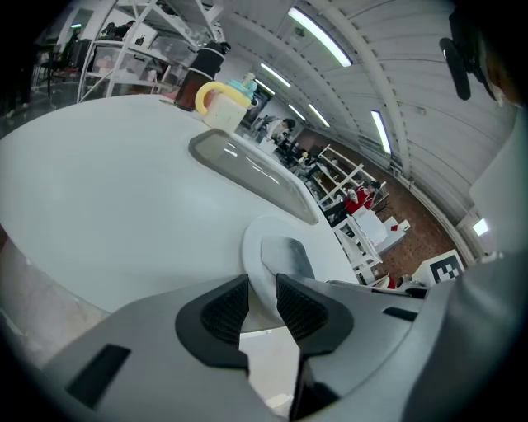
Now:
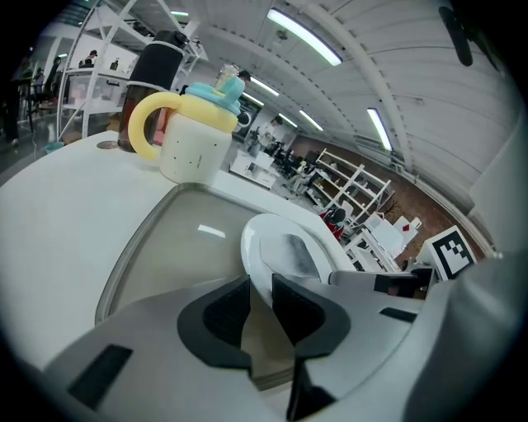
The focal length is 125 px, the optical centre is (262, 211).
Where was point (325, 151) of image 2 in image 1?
[328, 147]
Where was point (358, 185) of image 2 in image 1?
[355, 182]
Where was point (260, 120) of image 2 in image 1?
[269, 109]
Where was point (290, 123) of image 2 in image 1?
[299, 115]
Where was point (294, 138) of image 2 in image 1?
[300, 130]
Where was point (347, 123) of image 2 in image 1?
[353, 122]
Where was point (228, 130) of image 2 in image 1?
[245, 107]
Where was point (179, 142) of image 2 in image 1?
[221, 107]
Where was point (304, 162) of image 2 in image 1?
[305, 154]
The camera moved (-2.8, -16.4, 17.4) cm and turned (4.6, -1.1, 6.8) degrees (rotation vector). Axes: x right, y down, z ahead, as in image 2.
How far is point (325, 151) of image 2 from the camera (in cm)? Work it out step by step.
Same point in image 1: (328, 147)
Lens distortion: too large to triangulate
Depth by eye ≈ 434.2 cm
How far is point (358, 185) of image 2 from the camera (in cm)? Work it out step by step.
Same point in image 1: (355, 182)
Lens distortion: too large to triangulate
Depth by eye ≈ 298.2 cm
